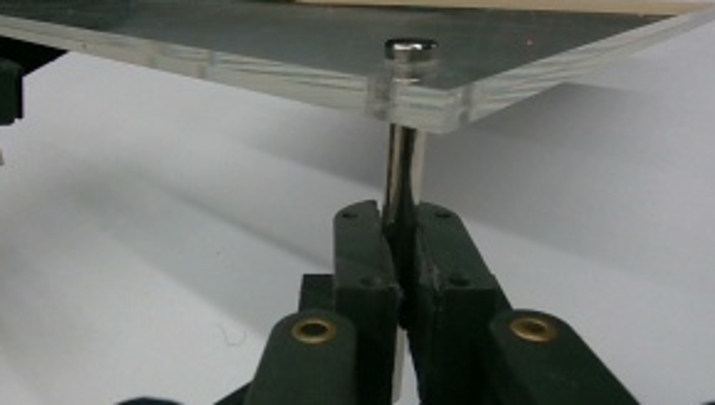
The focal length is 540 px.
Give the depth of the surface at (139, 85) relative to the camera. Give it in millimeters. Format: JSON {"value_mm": 425}
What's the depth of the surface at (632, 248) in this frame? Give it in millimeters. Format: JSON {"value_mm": 201}
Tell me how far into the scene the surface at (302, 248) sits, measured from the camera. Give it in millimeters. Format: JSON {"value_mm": 242}
